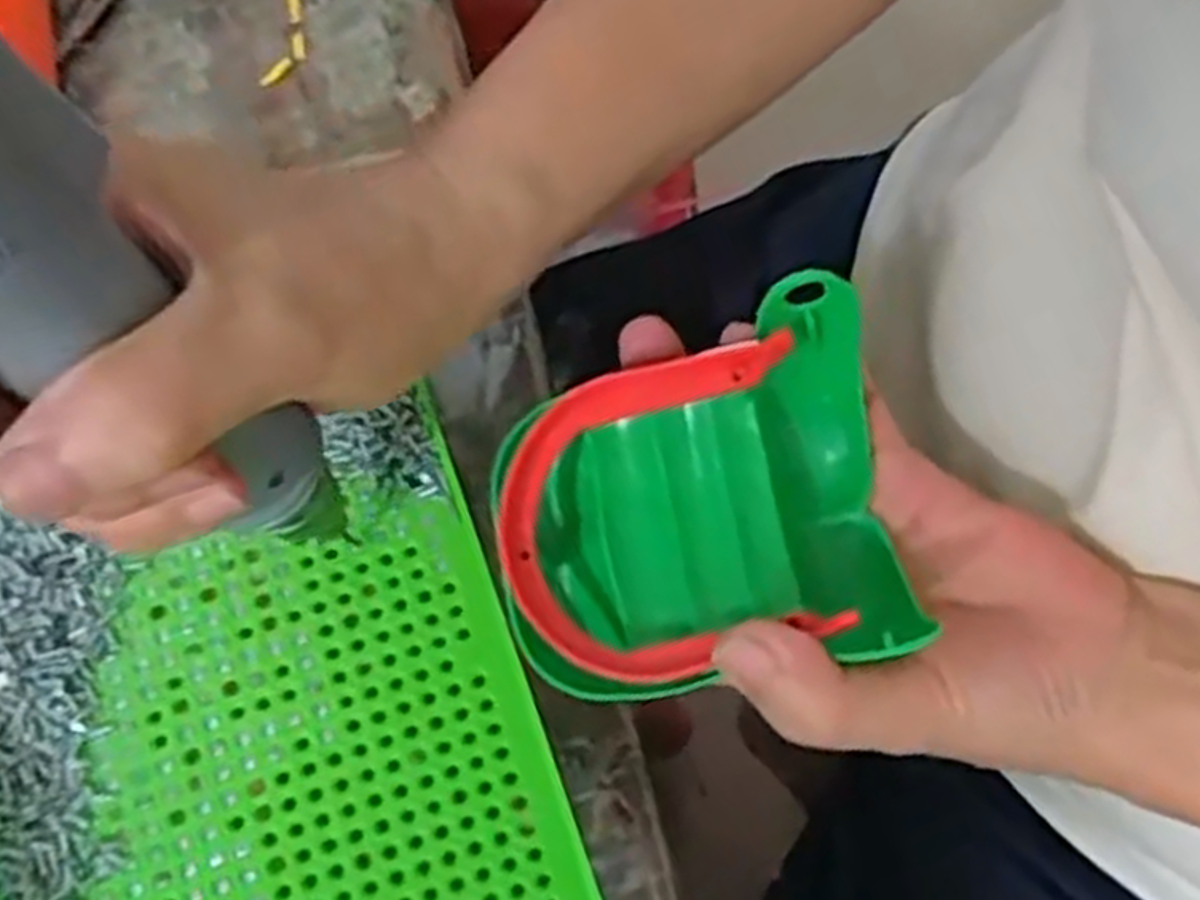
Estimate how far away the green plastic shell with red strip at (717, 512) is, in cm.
29.2
